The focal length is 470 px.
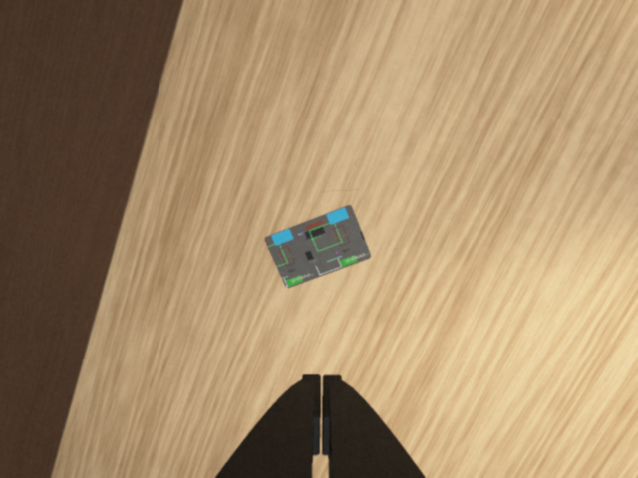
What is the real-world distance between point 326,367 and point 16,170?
127.8 cm

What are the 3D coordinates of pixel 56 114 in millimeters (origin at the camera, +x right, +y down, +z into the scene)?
(-722, -344, 1303)

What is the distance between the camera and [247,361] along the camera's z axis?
47.3cm

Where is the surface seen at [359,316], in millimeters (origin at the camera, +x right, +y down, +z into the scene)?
(39, 74, 455)

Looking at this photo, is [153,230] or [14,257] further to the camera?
[14,257]

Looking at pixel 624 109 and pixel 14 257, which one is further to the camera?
pixel 14 257

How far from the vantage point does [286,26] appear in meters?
0.39

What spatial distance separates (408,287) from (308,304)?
9.6 cm

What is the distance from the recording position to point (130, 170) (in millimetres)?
1339

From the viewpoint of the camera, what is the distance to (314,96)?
15.77 inches

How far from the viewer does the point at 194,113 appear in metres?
0.41

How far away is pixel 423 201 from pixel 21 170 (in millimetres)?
1331

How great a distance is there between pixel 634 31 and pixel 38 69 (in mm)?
1376

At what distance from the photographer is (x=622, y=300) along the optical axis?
44.1 cm

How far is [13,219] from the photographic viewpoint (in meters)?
1.39

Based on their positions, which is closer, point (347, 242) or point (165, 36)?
point (347, 242)

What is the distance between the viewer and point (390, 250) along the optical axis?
43.6cm
